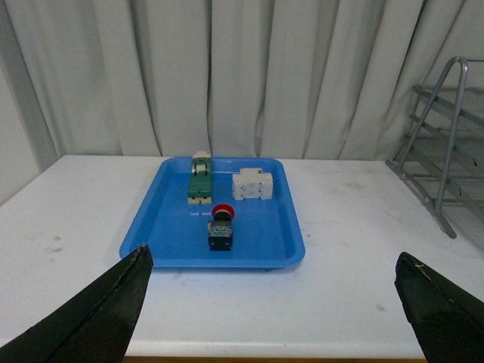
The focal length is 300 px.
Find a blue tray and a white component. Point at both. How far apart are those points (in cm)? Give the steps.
Blue tray: at (170, 224), depth ≈ 52.6 cm
White component: at (252, 183), depth ≈ 58.0 cm
Difference across the image ≈ 16.3 cm
Depth difference = 58.0 - 52.6 = 5.4 cm
Distance = √(difference across the image² + depth difference²) = √(16.3² + 5.4²) = 17.2 cm
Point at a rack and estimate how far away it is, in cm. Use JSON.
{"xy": [448, 150], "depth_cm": 50.0}
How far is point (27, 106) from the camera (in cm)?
64.0
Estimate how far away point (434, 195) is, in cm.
59.6
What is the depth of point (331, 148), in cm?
71.7
